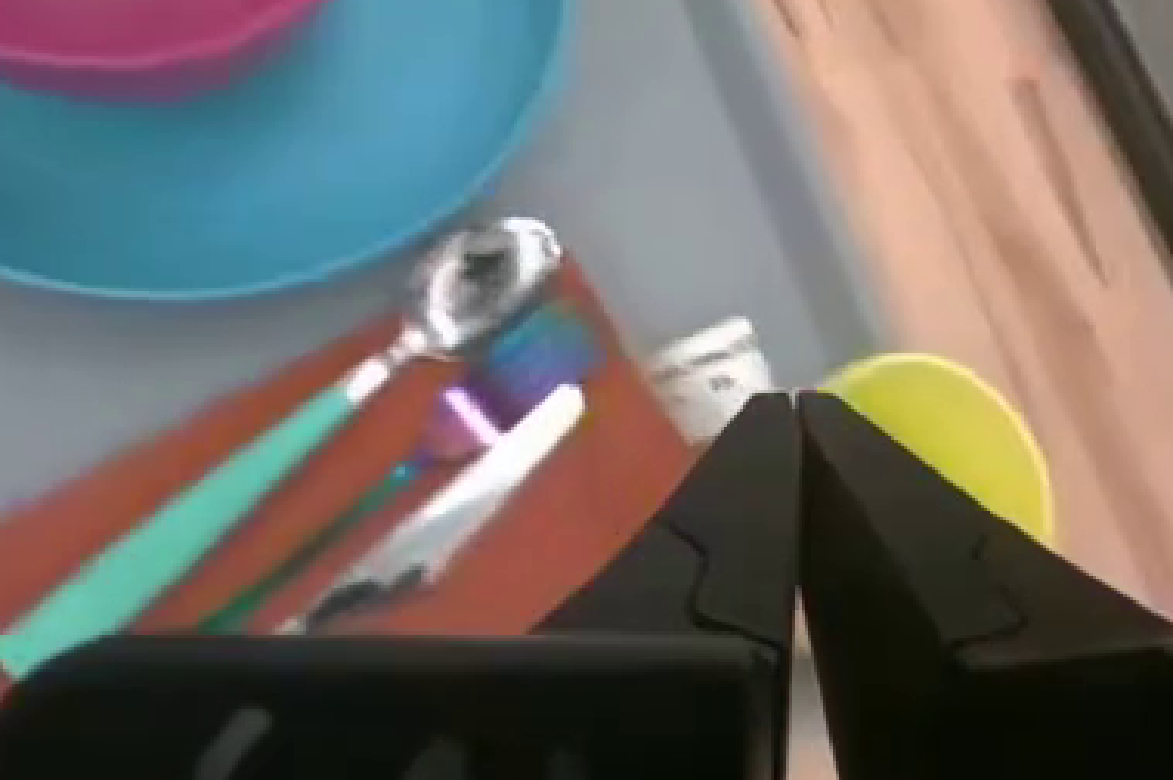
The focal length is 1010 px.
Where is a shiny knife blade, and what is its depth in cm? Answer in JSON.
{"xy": [400, 564], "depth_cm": 31.2}
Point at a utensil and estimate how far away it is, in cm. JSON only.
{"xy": [484, 277], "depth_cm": 33.9}
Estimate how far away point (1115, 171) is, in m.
0.481
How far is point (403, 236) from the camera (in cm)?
31.6
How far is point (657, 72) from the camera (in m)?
0.408
